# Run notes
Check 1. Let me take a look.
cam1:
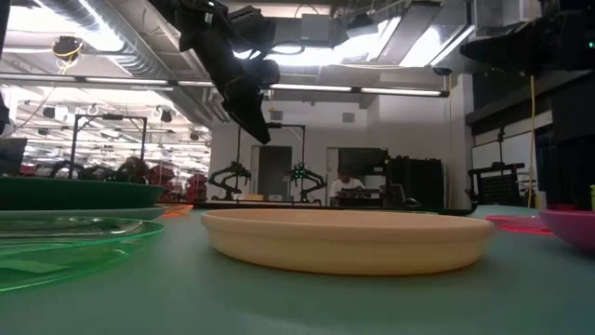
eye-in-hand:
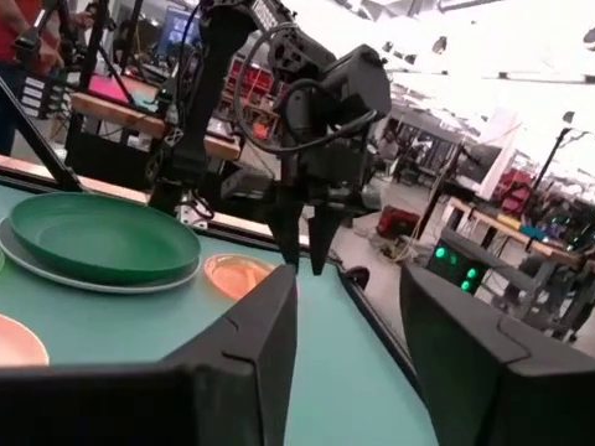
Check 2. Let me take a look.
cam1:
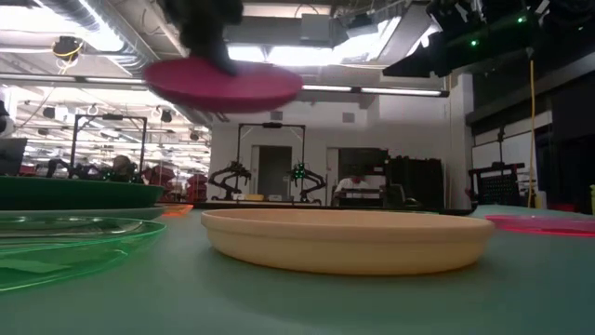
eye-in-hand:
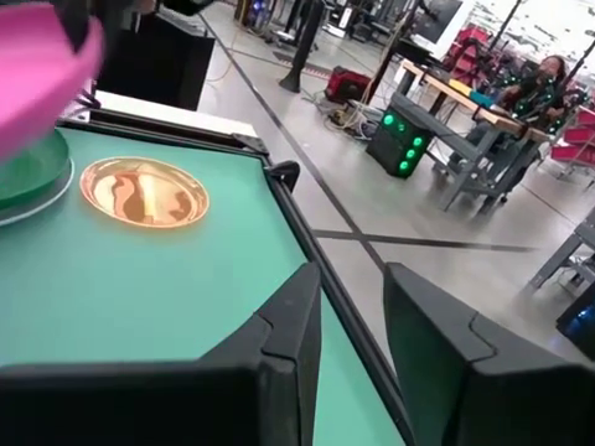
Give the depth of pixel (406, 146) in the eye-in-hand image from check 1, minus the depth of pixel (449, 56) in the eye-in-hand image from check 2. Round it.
1.0 m
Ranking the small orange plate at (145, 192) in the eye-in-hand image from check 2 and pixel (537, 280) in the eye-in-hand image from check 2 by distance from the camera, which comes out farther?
pixel (537, 280) in the eye-in-hand image from check 2
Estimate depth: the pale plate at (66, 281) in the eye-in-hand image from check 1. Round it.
~0.5 m
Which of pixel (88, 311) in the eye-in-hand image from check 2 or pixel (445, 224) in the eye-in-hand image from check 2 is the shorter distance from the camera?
pixel (88, 311) in the eye-in-hand image from check 2
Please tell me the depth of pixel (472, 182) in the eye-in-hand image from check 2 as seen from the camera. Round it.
~3.7 m
